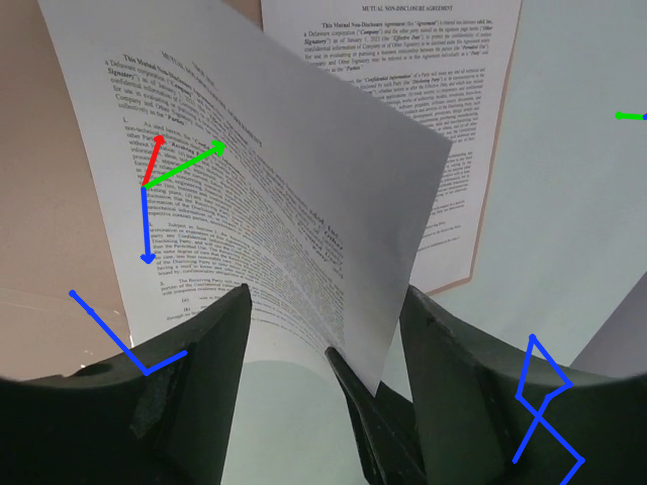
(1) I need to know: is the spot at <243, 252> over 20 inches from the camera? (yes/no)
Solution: No.
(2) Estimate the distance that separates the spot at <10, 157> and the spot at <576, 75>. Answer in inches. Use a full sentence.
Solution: A string stretched from the spot at <10, 157> to the spot at <576, 75> would measure 17.5 inches.
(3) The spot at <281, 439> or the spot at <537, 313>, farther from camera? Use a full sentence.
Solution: Between the spot at <281, 439> and the spot at <537, 313>, the object deeper in the scene is the spot at <537, 313>.
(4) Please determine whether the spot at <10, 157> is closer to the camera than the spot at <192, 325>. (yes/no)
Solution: No.
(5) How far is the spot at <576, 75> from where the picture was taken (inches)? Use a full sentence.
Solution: From the viewpoint of this photo, the spot at <576, 75> is 14.4 inches away.
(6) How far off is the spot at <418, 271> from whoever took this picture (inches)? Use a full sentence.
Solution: Measured from the camera, the spot at <418, 271> is 15.3 inches away.
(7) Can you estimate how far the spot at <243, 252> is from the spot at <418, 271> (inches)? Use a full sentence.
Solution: The distance from the spot at <418, 271> to the spot at <243, 252> is 7.3 inches.
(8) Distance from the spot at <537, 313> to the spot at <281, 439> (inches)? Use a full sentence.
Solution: The estimated distance from the spot at <537, 313> to the spot at <281, 439> is 14.5 inches.
